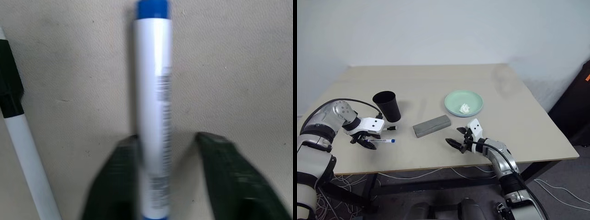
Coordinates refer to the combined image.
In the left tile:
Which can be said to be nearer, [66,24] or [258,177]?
[258,177]

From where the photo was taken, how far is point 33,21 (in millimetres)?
94

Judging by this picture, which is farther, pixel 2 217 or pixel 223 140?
pixel 2 217

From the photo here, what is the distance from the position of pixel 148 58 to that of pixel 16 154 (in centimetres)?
8.4

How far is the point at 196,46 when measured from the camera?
0.318 ft

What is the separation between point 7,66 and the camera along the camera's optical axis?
9.2cm

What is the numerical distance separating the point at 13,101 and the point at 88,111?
0.033 m

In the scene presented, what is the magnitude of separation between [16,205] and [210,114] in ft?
0.387

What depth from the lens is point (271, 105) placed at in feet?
0.343

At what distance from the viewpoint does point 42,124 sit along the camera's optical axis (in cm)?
10.8

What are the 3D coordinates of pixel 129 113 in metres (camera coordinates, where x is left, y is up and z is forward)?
(0.008, -0.002, 0.104)

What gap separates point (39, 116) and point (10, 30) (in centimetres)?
4.1

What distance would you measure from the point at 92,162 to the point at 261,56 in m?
0.096

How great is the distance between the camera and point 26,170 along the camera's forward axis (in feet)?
0.354

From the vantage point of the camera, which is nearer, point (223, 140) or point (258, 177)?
point (258, 177)

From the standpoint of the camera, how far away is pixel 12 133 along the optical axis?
10.1cm

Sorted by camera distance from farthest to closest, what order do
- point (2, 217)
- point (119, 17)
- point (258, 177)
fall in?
point (2, 217)
point (119, 17)
point (258, 177)

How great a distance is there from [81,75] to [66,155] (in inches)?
1.66

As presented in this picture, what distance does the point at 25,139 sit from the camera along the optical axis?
0.341 ft

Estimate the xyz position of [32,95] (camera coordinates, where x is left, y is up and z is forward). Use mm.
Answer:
(54, 7, 103)

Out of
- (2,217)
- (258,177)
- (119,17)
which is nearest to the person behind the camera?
(258,177)

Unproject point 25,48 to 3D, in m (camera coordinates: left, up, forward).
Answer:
(0.054, 0.028, 0.097)

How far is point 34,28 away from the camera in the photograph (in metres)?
0.095
